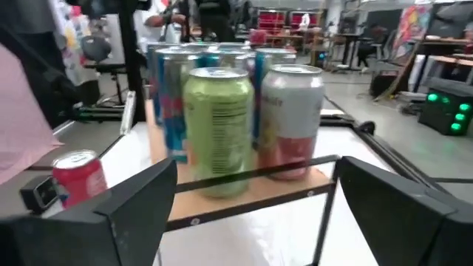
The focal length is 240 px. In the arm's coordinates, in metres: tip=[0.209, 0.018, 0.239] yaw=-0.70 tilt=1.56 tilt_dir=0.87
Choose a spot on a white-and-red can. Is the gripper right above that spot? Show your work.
White-and-red can: pixel (291, 121)
Where the gripper would land: below the image
Gap right in the image ~ 0.046 m
Gap up in the image ~ 0.133 m
Image right, in the arm's axes = (cos(yaw), sin(yaw)) = (cos(-0.70), sin(-0.70)) = (0.765, -0.644)
Image up, in the arm's axes = (-sin(yaw), cos(yaw)) = (0.644, 0.765)
Move = gap right * image right + gap up * image up = 0.046 * (0.765, -0.644) + 0.133 * (0.644, 0.765) = (0.121, 0.072) m
Goal = tip + move = (0.209, 0.018) + (0.121, 0.072) = (0.330, 0.090) m
Length of the move = sqrt(0.121**2 + 0.072**2) = 0.141 m
Lined up (within 0.02 m)? 0.141 >= 0.02, so no
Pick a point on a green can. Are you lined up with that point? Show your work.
Green can: pixel (218, 129)
Where the gripper would land: below the image
Gap right in the image ~ -0.026 m
Gap up in the image ~ 0.104 m
Image right, in the arm's axes = (cos(yaw), sin(yaw)) = (cos(-0.70), sin(-0.70)) = (0.765, -0.644)
Image up, in the arm's axes = (-sin(yaw), cos(yaw)) = (0.644, 0.765)
Move = gap right * image right + gap up * image up = -0.026 * (0.765, -0.644) + 0.104 * (0.644, 0.765) = (0.047, 0.096) m
Goal = tip + move = (0.209, 0.018) + (0.047, 0.096) = (0.256, 0.114) m
Length of the move = sqrt(0.047**2 + 0.096**2) = 0.107 m
Lined up (within 0.02 m)? 0.107 >= 0.02, so no
